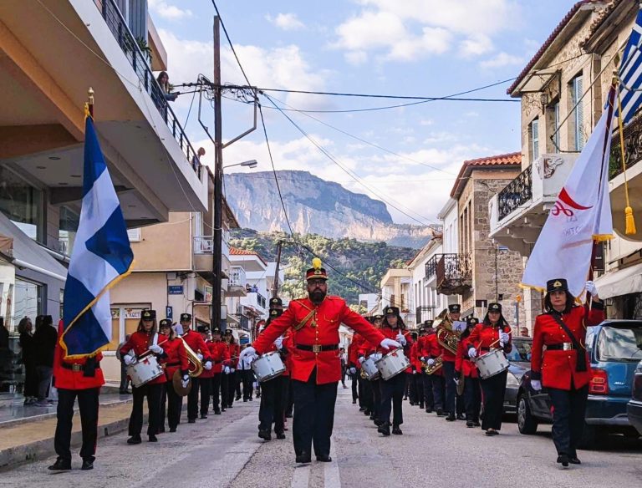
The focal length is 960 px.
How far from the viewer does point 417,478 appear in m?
8.91

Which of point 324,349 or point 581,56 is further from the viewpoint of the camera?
point 581,56

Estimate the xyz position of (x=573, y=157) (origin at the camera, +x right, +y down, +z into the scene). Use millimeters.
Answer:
(5767, -1980, 22000)

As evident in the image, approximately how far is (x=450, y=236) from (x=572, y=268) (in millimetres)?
38530

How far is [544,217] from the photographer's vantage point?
80.4 ft

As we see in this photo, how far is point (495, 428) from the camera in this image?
14.2 m

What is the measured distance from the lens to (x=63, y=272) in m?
20.3

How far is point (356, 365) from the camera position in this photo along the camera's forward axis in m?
16.7

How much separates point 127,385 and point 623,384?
18255 mm

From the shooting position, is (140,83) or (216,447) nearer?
(216,447)

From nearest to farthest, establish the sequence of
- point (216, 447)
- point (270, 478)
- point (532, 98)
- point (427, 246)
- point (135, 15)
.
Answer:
point (270, 478)
point (216, 447)
point (135, 15)
point (532, 98)
point (427, 246)

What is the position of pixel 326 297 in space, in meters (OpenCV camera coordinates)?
(0.06, 0.56, 10.20)

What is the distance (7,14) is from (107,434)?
6597 mm

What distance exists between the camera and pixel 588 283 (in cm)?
1021

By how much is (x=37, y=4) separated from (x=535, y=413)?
29.1 feet

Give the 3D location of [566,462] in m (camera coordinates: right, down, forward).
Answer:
(2.50, 2.23, 9.81)

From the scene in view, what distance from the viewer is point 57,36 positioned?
1430cm

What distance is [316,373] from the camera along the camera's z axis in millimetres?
10016

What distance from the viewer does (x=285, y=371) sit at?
13.5 m

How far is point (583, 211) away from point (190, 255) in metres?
28.1

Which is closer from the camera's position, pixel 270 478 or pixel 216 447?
pixel 270 478

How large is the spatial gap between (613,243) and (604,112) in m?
12.1

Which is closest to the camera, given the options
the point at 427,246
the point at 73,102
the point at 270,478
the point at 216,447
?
the point at 270,478
